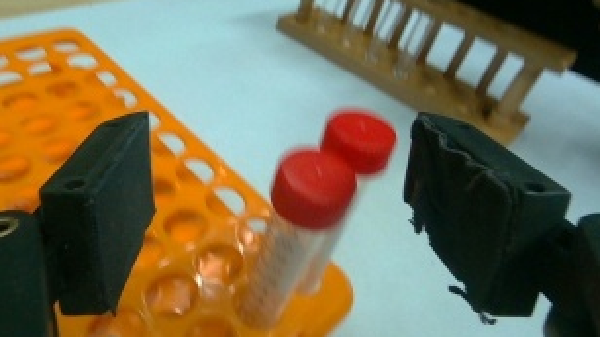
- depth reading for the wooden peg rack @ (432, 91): 37.3 cm
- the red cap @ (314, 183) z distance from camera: 10.5 cm
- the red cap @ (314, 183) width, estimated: 1.9 cm
